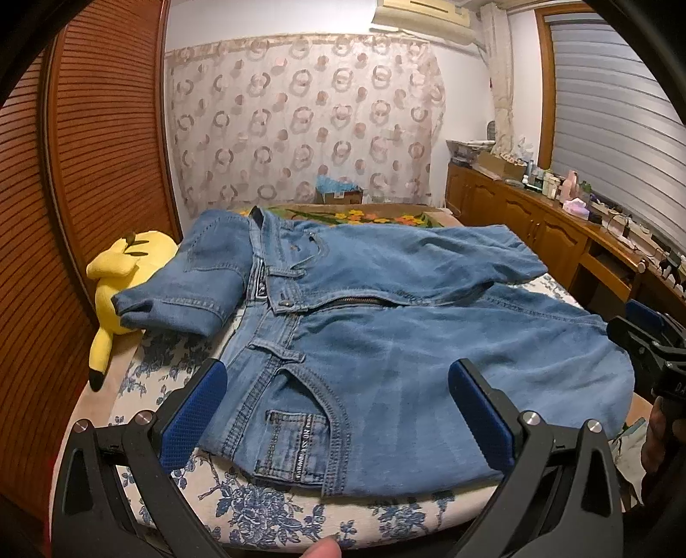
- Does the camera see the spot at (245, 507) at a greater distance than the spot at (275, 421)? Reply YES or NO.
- NO
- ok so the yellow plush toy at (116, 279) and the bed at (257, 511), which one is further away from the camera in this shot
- The yellow plush toy
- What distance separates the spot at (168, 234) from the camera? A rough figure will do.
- Approx. 41 inches
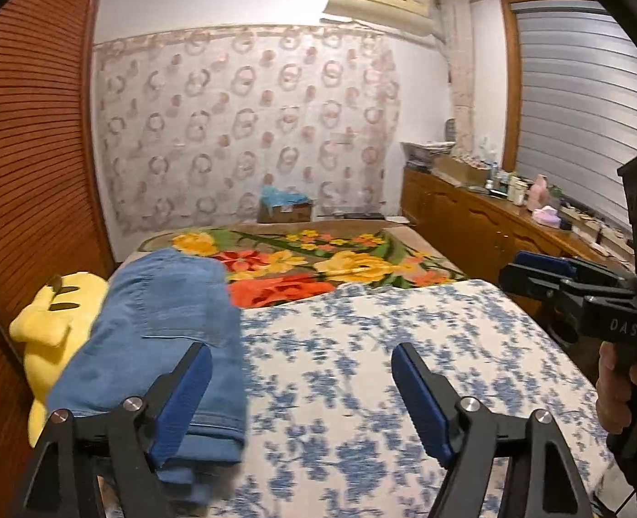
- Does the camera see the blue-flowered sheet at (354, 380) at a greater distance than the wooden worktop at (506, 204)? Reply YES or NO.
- NO
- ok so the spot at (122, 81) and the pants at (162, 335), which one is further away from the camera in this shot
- The spot at (122, 81)
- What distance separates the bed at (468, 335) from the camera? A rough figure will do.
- Approx. 15 inches
